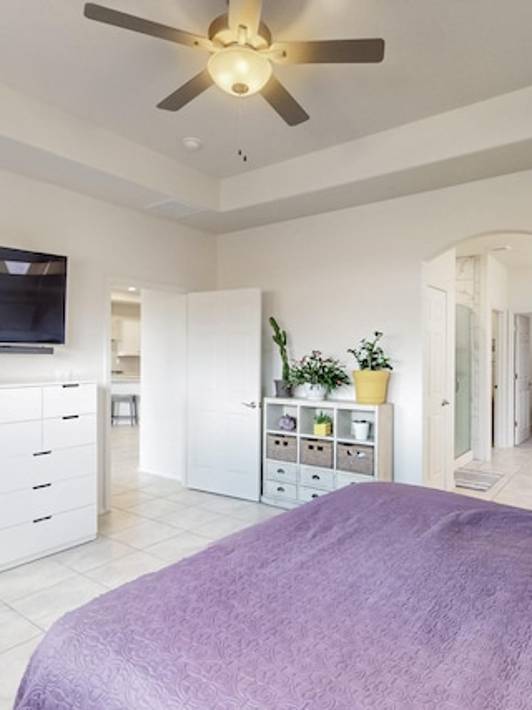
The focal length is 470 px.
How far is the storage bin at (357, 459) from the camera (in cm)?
391.0
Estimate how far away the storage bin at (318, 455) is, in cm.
410.9
